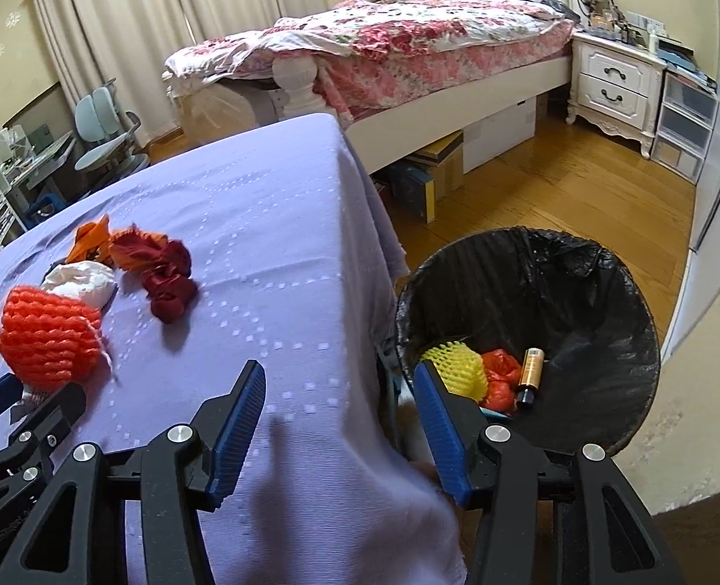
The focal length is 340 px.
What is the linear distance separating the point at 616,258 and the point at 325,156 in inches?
12.55

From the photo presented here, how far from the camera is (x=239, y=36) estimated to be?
4.696ft

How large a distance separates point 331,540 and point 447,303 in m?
0.30

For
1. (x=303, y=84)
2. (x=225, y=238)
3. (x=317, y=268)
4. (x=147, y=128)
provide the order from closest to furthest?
(x=317, y=268) → (x=225, y=238) → (x=303, y=84) → (x=147, y=128)

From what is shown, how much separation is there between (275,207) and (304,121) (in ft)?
0.54

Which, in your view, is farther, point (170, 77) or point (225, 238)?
point (170, 77)

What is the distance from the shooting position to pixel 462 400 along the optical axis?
0.312 feet

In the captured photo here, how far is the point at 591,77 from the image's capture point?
3.866 ft

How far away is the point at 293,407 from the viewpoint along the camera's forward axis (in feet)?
0.42

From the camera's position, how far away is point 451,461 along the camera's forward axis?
78 millimetres

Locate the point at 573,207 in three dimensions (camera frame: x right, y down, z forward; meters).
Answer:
(0.783, -0.301, 1.038)

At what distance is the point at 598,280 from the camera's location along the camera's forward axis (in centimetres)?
30.4

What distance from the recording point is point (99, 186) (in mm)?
1920

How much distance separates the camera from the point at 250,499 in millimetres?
105

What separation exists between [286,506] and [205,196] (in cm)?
25.1

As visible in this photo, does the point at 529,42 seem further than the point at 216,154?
Yes

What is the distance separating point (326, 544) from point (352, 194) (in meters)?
0.25

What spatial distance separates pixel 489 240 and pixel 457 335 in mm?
113

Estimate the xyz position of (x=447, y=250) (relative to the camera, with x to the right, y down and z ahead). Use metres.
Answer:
(0.094, -0.045, 0.356)

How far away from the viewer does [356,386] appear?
0.488 ft

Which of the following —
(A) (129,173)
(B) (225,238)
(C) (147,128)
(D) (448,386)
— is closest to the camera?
(B) (225,238)

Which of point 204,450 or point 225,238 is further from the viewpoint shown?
point 225,238

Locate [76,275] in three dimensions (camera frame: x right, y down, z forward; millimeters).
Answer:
(-200, -11, 180)
